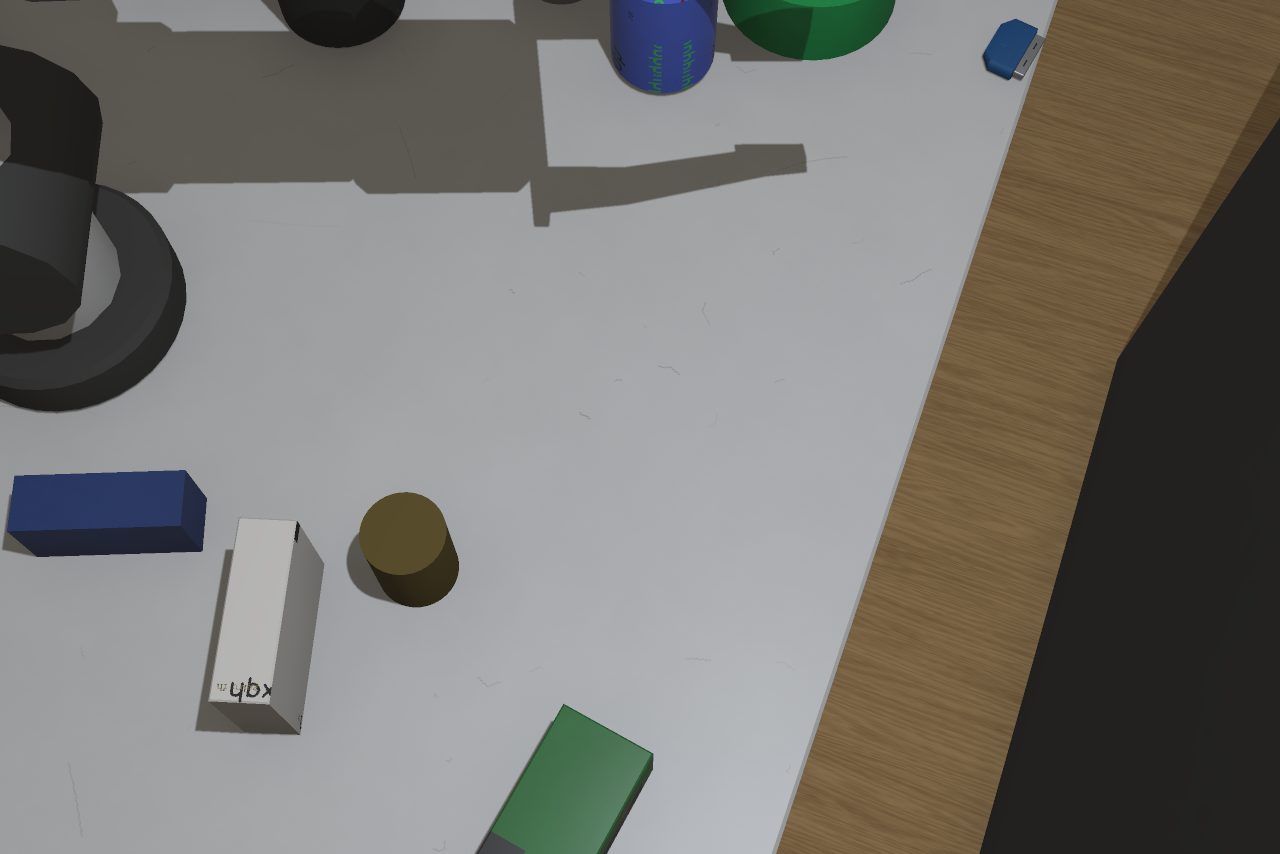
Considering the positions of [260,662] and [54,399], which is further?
[54,399]

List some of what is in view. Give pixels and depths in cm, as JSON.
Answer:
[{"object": "plug", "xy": [1012, 49], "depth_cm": 87.2}, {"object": "cylinder", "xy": [409, 549], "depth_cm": 70.7}]

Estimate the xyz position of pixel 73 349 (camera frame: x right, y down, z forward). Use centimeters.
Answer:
(-28.9, -3.9, 76.8)

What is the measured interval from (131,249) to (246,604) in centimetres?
22.3

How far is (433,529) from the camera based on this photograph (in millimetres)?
710

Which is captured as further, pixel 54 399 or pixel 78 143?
pixel 54 399

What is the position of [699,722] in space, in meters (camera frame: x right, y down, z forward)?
(0.029, 0.143, 0.729)

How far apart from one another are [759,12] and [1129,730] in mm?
487

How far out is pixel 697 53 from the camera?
0.842 meters

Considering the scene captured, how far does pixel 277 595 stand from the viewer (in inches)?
26.91

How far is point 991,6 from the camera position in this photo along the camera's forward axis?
0.896 meters

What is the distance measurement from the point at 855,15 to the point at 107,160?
431mm

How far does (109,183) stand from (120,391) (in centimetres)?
13.4

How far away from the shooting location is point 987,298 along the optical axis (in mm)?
1516

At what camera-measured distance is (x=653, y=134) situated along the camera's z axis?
860 millimetres

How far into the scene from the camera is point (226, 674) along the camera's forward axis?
0.669 meters

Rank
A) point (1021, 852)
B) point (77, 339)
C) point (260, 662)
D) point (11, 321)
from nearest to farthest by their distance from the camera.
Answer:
point (260, 662) < point (11, 321) < point (77, 339) < point (1021, 852)

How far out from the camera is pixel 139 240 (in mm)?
793
